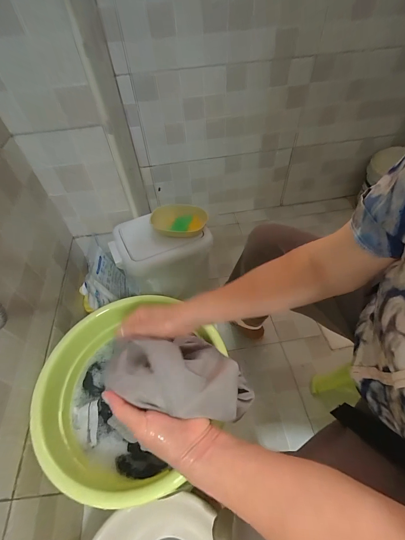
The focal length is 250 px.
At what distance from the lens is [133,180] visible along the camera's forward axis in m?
1.06

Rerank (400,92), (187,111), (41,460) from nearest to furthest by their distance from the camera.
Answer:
(41,460)
(187,111)
(400,92)

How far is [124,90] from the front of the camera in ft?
2.82

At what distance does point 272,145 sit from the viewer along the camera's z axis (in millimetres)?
1063

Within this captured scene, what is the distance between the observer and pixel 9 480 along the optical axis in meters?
0.40

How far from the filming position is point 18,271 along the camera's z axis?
19.44 inches

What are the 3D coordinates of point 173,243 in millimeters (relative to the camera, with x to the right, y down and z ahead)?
(-77, -68, 662)

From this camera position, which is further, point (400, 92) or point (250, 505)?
point (400, 92)

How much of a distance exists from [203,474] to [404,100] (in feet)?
4.62

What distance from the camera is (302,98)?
0.92 m

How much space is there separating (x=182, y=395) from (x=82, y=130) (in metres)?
0.58

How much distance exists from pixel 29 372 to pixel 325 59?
3.952 feet

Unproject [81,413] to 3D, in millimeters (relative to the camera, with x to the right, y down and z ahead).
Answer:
(-250, 297, 524)

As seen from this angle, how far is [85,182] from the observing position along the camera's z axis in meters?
0.65

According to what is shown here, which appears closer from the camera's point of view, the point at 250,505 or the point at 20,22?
the point at 250,505

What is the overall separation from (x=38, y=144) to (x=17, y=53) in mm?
159

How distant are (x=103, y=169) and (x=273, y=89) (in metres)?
0.66

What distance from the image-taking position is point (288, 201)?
127.0cm

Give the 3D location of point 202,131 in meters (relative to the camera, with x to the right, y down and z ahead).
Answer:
(0.001, -0.523, 0.959)

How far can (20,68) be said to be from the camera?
1.543ft

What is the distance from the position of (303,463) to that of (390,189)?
0.30m

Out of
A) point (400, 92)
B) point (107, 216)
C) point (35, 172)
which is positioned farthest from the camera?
point (400, 92)

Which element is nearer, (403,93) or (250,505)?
(250,505)
